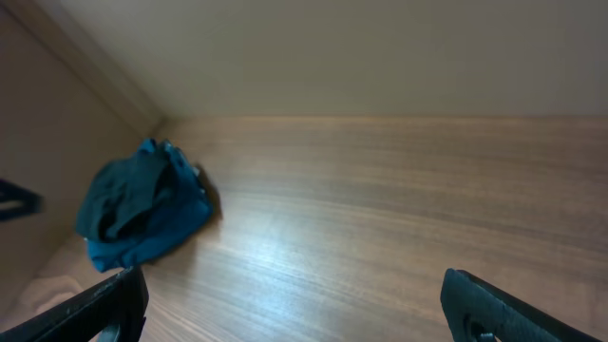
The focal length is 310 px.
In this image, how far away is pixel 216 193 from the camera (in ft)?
2.38

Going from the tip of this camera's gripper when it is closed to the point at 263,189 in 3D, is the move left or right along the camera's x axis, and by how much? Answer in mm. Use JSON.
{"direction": "left", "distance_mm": 82}

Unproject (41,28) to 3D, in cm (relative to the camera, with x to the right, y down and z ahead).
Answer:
(-66.1, -36.1, 77.7)

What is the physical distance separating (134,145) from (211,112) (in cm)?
30.6

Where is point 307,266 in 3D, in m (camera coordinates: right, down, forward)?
(0.011, 0.165, 0.527)

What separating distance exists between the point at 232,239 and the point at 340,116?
0.37 m

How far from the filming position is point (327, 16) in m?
0.52

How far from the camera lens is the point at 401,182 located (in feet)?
1.82

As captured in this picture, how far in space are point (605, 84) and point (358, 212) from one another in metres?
0.41

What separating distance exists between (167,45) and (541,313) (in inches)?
33.20

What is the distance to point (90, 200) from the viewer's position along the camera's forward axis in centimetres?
62.4

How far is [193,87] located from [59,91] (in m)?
0.35

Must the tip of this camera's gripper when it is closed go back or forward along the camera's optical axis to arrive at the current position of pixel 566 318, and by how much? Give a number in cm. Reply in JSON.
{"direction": "forward", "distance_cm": 26.7}

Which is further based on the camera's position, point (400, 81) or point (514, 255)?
point (400, 81)

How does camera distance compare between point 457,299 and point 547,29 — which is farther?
point 547,29

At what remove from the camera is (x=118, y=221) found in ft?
1.88

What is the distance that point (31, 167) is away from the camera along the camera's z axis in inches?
30.87

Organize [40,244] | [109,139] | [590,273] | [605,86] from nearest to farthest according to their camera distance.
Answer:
[590,273]
[605,86]
[40,244]
[109,139]

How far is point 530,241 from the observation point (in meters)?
0.42

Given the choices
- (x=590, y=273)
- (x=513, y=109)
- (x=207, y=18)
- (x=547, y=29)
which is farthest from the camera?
(x=207, y=18)

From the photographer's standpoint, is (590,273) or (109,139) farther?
(109,139)

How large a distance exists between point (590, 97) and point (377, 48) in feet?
1.09

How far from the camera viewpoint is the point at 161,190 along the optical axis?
0.61 metres

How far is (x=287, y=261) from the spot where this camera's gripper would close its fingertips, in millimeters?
470

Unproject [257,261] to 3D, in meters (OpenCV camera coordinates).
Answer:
(-0.080, 0.170, 0.570)

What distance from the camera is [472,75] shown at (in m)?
0.51

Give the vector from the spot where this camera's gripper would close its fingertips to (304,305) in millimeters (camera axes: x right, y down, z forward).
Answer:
(6, 180, 393)
